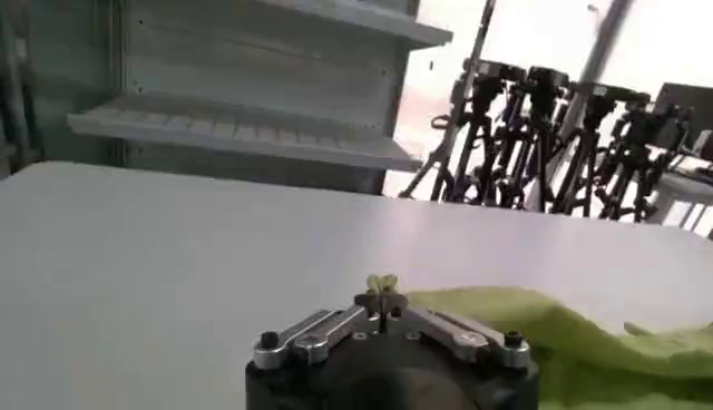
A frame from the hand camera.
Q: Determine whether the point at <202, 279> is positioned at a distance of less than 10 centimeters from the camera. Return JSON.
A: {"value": false}
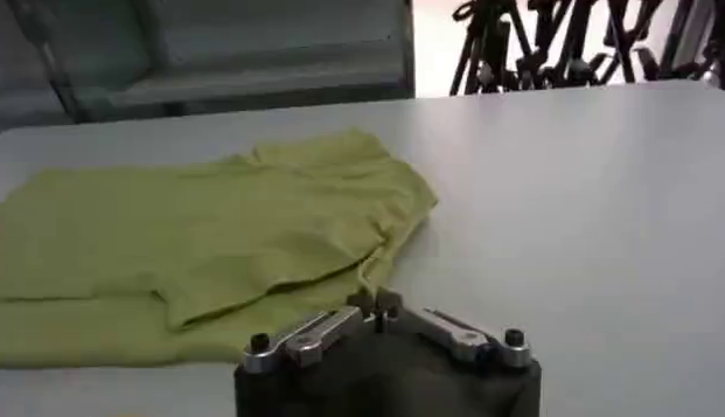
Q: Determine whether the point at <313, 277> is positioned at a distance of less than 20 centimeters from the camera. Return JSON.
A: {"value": false}
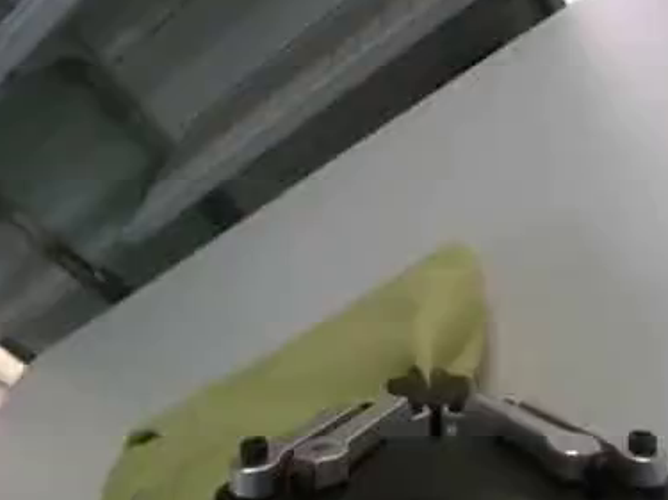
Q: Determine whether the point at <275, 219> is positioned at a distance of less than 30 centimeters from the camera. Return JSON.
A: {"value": false}
